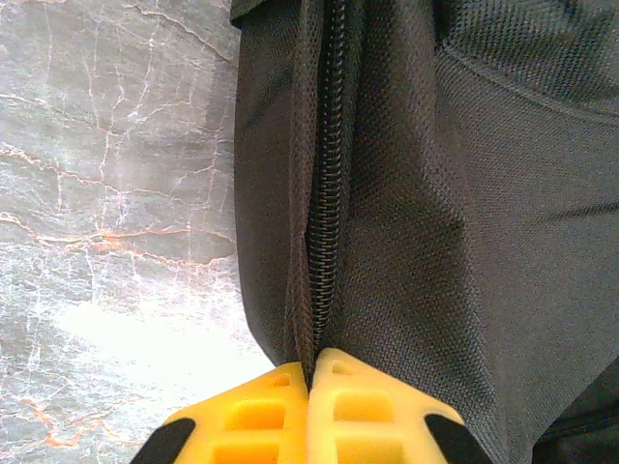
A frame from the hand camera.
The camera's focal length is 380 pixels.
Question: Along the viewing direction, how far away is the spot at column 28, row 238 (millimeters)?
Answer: approx. 161 mm

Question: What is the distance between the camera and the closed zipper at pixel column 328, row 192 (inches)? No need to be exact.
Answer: approx. 4 in

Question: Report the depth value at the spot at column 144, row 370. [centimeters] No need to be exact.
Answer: approx. 19 cm

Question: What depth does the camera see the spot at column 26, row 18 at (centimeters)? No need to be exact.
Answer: approx. 15 cm

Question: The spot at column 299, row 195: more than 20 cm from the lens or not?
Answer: no

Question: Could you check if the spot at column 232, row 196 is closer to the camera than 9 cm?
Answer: no

